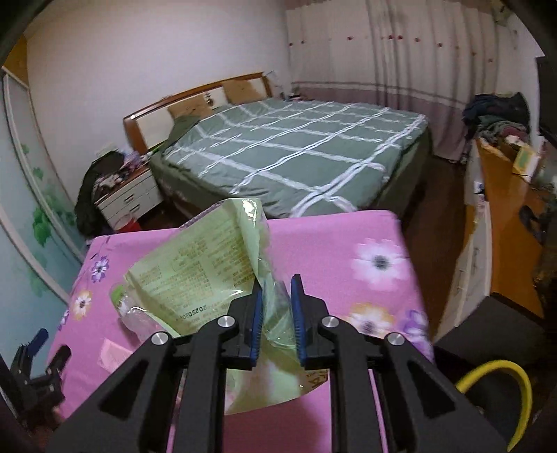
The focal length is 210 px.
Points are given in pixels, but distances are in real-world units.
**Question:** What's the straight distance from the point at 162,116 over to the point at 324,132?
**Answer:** The vector from the point at 162,116 to the point at 324,132 has a length of 1.69m.

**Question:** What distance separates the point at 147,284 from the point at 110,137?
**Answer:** The 3D distance between the point at 147,284 and the point at 110,137 comes to 2.28m.

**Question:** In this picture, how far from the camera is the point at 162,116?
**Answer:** Along the camera's viewing axis, the point at 162,116 is 1.78m out.

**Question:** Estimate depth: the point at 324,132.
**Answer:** The z-distance from the camera to the point at 324,132 is 1.20m.

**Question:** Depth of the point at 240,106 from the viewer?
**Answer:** Looking through the camera, the point at 240,106 is about 2.05m away.

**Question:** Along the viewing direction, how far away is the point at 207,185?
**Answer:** The camera is separated from the point at 207,185 by 0.99m.

